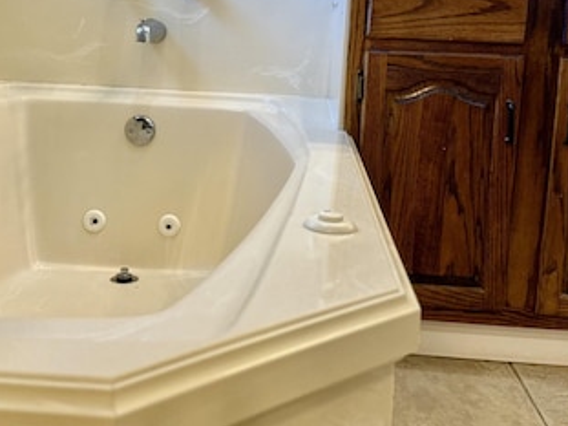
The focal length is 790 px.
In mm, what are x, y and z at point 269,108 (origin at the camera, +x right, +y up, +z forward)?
(-37, 259, 1956)

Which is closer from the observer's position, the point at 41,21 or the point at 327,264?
the point at 327,264

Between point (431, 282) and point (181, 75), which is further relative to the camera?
point (181, 75)

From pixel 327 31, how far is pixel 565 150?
727 mm

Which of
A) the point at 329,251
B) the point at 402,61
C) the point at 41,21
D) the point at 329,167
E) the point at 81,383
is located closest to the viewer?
the point at 81,383

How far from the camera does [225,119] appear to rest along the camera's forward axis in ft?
6.30

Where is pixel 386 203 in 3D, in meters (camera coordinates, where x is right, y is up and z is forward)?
(0.22, 0.02, 1.74)

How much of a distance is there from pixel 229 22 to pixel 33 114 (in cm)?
58

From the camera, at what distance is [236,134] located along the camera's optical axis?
191 centimetres

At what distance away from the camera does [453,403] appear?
1.65 metres

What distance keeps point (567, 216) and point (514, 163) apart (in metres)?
0.16

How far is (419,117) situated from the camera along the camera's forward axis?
1701mm

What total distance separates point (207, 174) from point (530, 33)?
796 mm

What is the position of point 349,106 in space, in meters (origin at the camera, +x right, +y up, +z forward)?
(0.14, 0.23, 1.71)

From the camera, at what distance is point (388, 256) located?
85cm

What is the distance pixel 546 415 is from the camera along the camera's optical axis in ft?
5.33

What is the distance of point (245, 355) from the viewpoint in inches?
23.7

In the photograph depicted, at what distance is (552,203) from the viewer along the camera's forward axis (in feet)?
5.71

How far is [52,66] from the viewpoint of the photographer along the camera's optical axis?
84.7 inches

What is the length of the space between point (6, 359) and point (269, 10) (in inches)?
66.9

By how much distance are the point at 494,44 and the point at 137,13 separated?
97 centimetres

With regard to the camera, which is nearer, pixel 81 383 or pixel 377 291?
pixel 81 383

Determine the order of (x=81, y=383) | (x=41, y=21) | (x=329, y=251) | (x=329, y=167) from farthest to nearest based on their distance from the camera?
(x=41, y=21)
(x=329, y=167)
(x=329, y=251)
(x=81, y=383)
